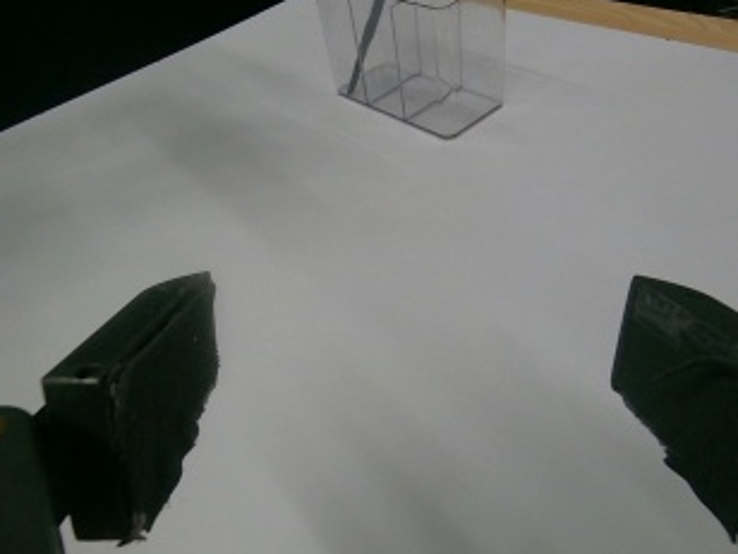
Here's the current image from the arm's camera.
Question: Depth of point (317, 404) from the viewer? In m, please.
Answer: 0.229 meters

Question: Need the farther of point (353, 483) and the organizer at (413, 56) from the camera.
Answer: the organizer at (413, 56)

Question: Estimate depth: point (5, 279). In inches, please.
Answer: 12.9 inches

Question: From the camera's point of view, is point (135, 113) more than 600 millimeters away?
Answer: no

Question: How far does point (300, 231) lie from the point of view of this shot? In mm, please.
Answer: 311 millimeters

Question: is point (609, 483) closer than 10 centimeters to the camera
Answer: no

